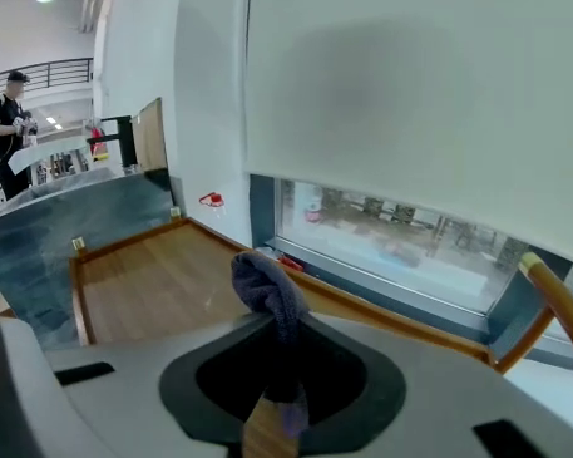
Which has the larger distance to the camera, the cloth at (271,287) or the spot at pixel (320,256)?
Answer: the spot at pixel (320,256)
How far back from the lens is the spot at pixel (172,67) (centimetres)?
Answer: 34.8 centimetres
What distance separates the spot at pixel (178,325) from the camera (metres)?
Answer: 0.210 metres
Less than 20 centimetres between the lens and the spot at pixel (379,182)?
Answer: no
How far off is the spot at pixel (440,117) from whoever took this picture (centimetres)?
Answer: 25.2 centimetres
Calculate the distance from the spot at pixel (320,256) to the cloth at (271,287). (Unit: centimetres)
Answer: 63.6 centimetres
